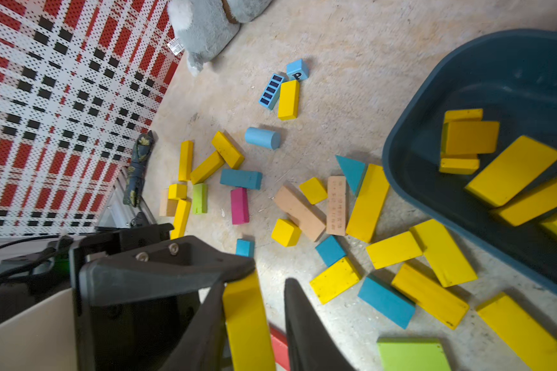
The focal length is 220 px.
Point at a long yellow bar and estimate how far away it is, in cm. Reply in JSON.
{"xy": [243, 302], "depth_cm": 8.7}
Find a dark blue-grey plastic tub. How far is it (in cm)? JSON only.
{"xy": [497, 74], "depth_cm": 21.8}
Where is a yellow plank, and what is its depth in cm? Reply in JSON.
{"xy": [452, 269], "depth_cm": 21.8}
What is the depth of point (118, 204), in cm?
68.5
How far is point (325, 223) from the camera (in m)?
0.30
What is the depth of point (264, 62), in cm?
43.9
